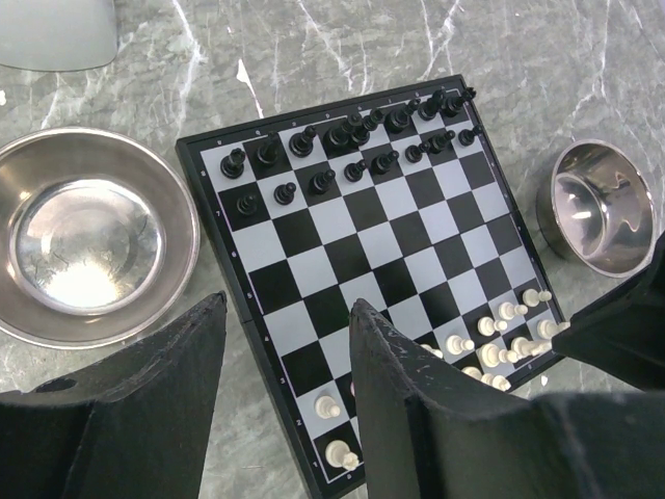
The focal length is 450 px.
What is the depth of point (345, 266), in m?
0.352
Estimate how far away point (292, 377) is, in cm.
32.2
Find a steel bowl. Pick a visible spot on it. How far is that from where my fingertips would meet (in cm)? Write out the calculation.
Where the fingertips would meet: pixel (286, 305), depth ≈ 14.9 cm
Steel bowl: pixel (75, 222), depth ≈ 30.5 cm
Ahead = object depth − fingertip depth = 30.5 − 14.9 = 15.6 cm
Right of the fingertips ≈ -15.1 cm
Down from the fingertips ≈ -3.8 cm
Total distance = √(ahead² + right² + down²) = √(15.6² + (-15.1)² + (-3.8)²) = 22.0 cm
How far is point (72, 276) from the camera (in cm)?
29.9
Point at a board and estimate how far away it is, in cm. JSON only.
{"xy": [408, 239], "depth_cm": 37.5}
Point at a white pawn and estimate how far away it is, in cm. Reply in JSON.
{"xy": [326, 405], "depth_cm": 32.4}
